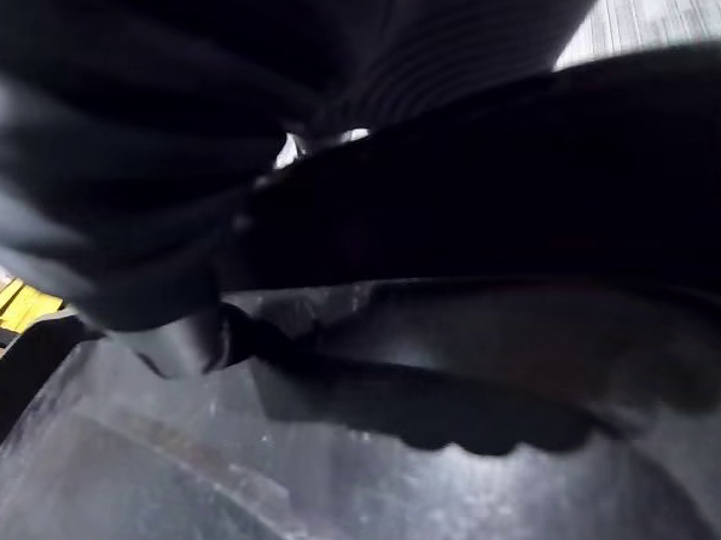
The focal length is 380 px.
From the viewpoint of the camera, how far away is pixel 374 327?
0.113m

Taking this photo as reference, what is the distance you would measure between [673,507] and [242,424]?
0.109m

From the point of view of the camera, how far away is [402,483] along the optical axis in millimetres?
89

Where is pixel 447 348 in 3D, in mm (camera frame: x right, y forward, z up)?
(22, 100, -21)

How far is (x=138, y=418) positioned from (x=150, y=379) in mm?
16

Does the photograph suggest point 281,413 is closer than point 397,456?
No

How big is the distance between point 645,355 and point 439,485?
51 mm

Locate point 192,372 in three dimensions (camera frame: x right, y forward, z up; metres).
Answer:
(-0.043, 0.093, -0.026)

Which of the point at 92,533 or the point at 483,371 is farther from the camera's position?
the point at 92,533

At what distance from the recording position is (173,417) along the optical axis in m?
0.139

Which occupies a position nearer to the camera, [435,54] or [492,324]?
[435,54]

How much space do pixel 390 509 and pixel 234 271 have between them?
7.6 centimetres

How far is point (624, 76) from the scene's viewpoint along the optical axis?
0.064 meters

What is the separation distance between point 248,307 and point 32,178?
9.4 centimetres

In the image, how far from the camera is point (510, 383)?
9.0cm

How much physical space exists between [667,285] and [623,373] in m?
0.020

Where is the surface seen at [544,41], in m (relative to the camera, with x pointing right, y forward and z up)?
(0.030, 0.067, 0.037)

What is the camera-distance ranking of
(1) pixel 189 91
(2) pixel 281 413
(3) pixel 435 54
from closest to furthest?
(1) pixel 189 91 → (3) pixel 435 54 → (2) pixel 281 413

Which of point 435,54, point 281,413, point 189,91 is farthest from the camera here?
point 281,413

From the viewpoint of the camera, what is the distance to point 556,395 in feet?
0.279

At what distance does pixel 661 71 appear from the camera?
0.063m

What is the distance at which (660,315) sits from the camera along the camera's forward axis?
82 millimetres

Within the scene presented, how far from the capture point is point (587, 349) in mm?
86
